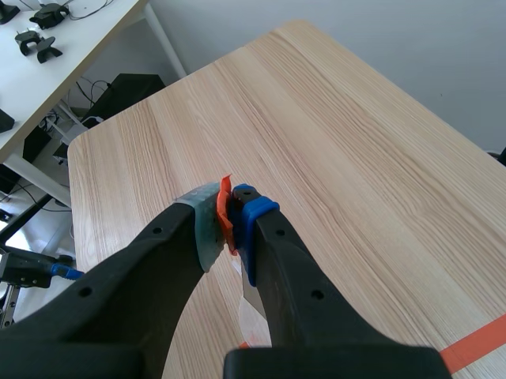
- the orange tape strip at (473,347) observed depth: 310 mm
